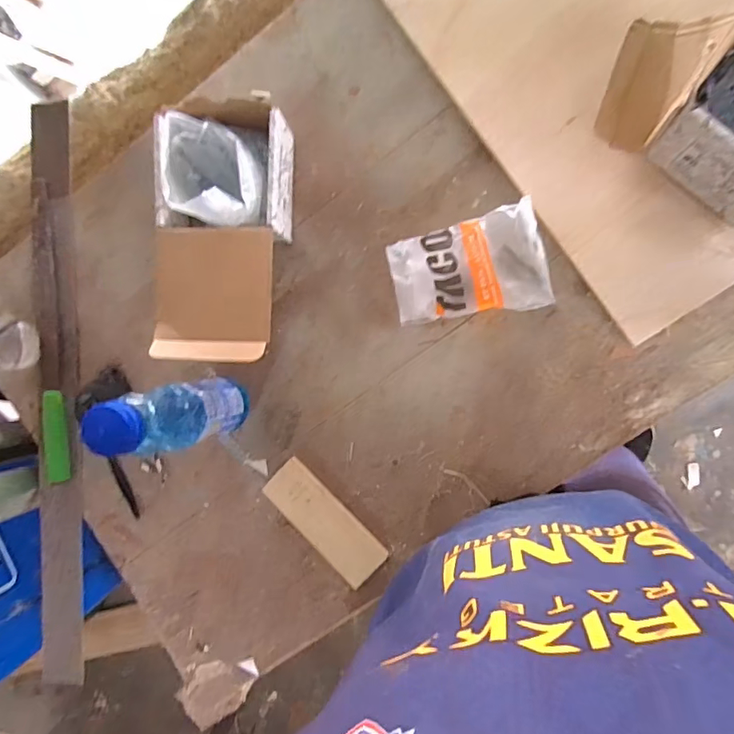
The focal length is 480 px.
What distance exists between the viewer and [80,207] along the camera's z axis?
57.7cm

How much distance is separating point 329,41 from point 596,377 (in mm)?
467

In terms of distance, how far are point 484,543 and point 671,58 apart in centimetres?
48.7

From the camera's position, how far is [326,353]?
1.787 feet

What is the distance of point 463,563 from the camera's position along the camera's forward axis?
35.4 centimetres

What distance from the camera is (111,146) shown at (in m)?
0.849

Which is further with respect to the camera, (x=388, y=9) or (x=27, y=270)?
(x=27, y=270)

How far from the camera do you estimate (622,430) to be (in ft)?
1.631

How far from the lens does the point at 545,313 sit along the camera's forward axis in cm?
50.5

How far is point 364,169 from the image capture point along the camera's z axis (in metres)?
0.539

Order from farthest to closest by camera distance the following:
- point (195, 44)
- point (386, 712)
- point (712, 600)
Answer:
point (195, 44), point (712, 600), point (386, 712)

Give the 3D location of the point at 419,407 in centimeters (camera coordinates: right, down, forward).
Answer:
(5.7, 4.4, 52.7)

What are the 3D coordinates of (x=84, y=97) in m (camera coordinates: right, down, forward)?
(-0.475, -0.452, 0.808)

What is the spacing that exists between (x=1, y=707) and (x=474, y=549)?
1.815m

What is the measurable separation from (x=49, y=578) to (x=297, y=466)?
35.4cm

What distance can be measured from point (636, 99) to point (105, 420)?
1.834ft

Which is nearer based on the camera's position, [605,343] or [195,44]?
[605,343]

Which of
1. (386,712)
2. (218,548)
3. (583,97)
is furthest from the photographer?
(218,548)

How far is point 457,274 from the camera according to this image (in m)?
0.482

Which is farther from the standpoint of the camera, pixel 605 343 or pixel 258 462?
pixel 258 462

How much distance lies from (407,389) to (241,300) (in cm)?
19.8

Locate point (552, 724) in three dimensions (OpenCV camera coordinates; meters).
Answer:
(0.073, 0.142, 0.192)

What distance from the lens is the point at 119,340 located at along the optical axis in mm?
581
